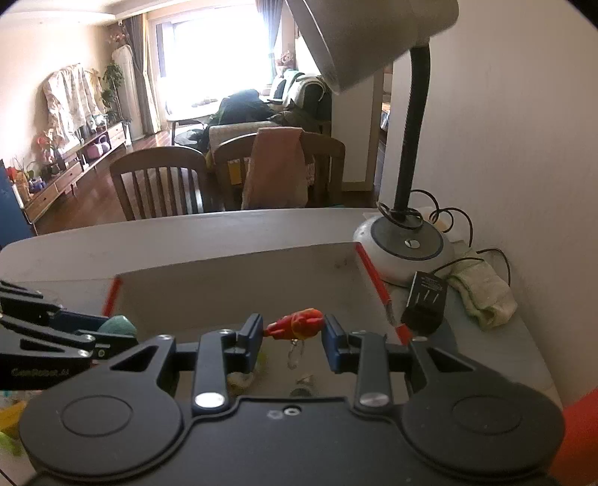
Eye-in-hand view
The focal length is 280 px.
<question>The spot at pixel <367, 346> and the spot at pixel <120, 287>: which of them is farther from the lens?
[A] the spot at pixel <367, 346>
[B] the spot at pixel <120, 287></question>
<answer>[B]</answer>
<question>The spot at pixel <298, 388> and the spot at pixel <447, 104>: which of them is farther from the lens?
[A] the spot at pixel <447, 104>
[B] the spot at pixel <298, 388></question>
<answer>[A]</answer>
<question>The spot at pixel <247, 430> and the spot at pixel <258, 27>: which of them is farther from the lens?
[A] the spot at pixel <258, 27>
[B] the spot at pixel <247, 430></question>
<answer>[A]</answer>
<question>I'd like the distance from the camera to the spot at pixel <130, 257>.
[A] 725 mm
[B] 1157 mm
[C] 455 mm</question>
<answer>[C]</answer>
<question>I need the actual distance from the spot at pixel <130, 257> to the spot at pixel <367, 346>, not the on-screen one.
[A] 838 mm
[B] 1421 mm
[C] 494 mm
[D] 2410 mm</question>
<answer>[C]</answer>
